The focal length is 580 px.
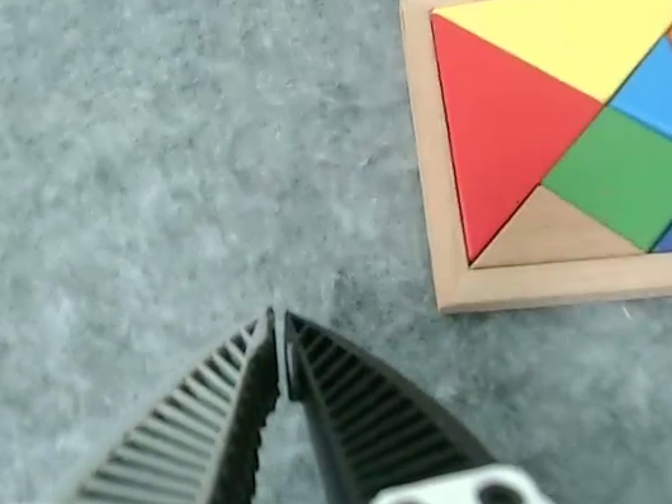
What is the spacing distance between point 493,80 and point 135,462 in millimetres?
142

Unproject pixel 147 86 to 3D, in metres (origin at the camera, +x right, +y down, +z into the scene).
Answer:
(-0.065, -0.057, 0.195)

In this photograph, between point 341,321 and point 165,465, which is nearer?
point 165,465

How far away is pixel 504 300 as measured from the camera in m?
0.152

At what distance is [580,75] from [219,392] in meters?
0.140

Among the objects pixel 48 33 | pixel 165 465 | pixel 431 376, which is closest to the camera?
pixel 165 465

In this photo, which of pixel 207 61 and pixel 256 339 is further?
pixel 207 61

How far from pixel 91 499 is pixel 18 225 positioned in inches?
5.08

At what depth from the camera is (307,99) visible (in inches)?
7.39

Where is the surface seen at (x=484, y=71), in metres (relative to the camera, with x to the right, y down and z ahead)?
(0.045, -0.054, 0.173)

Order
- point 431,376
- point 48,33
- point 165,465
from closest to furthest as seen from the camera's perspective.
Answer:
point 165,465, point 431,376, point 48,33

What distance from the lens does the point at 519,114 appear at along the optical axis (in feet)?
0.552

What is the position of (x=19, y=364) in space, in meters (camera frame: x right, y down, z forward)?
(-0.093, 0.033, 0.168)

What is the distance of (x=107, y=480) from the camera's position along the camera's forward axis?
0.275 feet

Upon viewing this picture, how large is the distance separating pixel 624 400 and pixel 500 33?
111 millimetres

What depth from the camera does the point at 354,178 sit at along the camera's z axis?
178 mm

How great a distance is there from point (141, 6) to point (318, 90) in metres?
0.080

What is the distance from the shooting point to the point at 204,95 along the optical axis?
19.1cm

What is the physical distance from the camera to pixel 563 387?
0.150 metres

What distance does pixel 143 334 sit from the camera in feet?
0.551

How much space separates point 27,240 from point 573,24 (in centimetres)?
18.2

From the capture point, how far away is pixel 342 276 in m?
0.168

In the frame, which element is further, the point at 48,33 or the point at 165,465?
the point at 48,33
